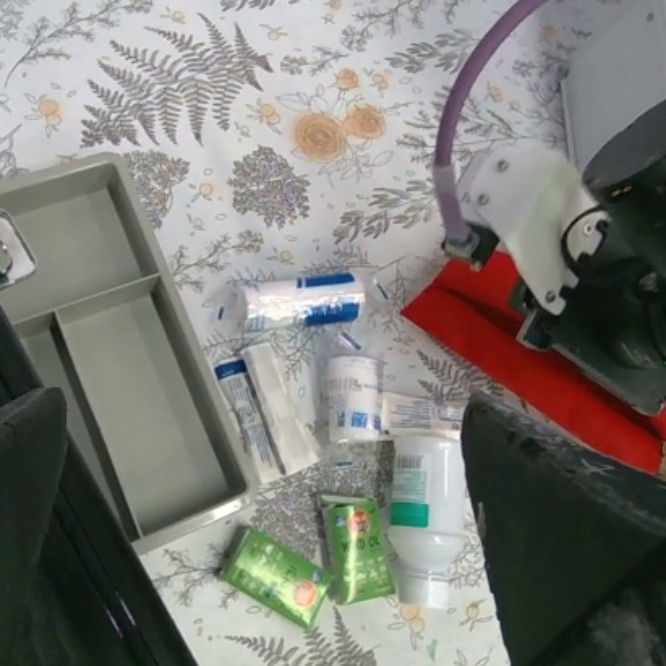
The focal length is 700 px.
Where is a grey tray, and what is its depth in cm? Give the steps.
Position in the image: (99, 318)
Edges: (32, 175), (205, 523)
Size in the image = sqrt((205 - 32)**2 + (523 - 175)**2) = 389 px
Physical size ~ 23.5 cm
Distance = focal length * physical size / size in the image = 700 * 23.5 / 389 = 42.3 cm
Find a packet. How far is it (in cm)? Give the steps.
Position in the image: (352, 520)
Edges: (349, 497), (366, 599)
Size in the image = sqrt((366 - 349)**2 + (599 - 497)**2) = 103 px
Physical size ~ 6.1 cm
Distance = focal length * physical size / size in the image = 700 * 6.1 / 103 = 41.5 cm
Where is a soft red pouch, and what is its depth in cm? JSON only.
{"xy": [462, 311], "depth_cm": 46.4}
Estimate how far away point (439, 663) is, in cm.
43.2
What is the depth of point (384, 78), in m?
0.546
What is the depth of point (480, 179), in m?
0.335
